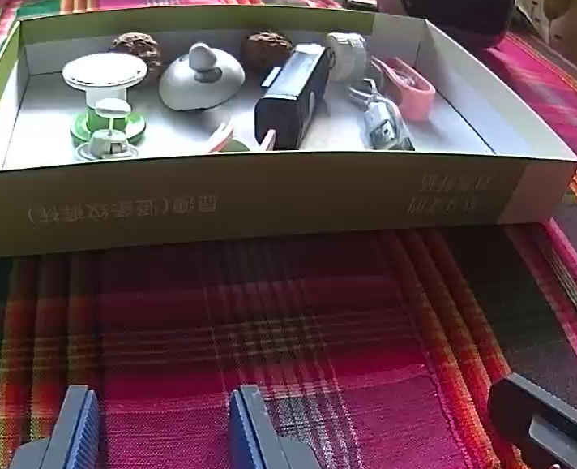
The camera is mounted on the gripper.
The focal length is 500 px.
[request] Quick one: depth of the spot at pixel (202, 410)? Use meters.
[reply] 0.12 m
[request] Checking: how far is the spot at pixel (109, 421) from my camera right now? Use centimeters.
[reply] 12 cm
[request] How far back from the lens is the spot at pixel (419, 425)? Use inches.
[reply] 5 in
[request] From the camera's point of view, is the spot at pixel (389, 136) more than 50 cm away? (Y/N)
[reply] N
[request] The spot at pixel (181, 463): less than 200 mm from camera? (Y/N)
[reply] Y
